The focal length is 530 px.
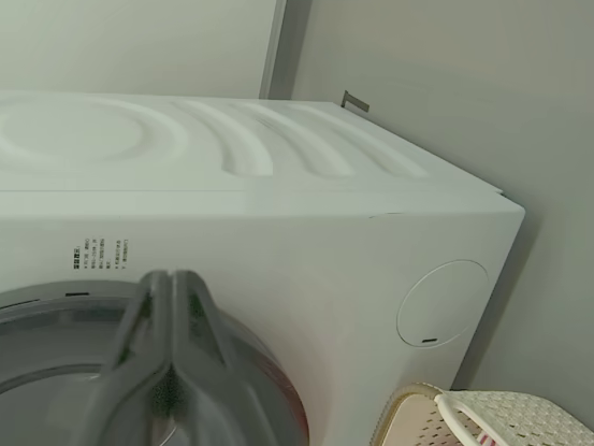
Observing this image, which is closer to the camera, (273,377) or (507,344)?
(273,377)

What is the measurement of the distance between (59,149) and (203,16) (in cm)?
50.4

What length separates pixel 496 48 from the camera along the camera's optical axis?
677 mm

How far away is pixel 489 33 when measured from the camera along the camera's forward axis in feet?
2.251

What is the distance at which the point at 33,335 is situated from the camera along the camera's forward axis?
378 millimetres

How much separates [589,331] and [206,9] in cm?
73.0

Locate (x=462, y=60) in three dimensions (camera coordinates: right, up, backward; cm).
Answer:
(18.8, 19.0, -72.8)

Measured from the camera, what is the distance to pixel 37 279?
40.6 centimetres

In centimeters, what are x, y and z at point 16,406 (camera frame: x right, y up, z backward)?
(-25.4, -16.9, -43.7)

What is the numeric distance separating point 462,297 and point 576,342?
0.099 meters

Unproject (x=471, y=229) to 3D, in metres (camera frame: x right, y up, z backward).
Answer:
(0.150, -0.008, -0.535)

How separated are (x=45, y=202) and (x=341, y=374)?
0.328 meters

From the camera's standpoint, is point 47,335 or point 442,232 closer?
point 47,335

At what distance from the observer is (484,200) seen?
56.8 cm

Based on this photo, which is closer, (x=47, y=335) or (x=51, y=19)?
(x=47, y=335)

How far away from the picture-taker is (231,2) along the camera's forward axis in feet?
3.096

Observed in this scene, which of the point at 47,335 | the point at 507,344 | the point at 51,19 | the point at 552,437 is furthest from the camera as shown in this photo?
the point at 51,19

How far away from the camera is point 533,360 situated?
576 millimetres

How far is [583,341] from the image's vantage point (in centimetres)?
53.4

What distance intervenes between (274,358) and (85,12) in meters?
0.686

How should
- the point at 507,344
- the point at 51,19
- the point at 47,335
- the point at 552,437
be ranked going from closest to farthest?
the point at 47,335 → the point at 552,437 → the point at 507,344 → the point at 51,19

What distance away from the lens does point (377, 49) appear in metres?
0.875

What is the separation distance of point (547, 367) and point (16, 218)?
19.73 inches
